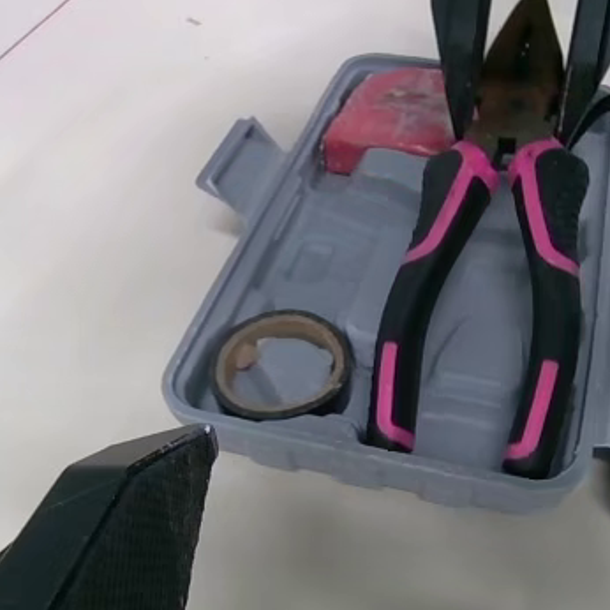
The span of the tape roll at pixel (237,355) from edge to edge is 1.6 inches.
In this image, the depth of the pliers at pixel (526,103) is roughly 8.4 inches.
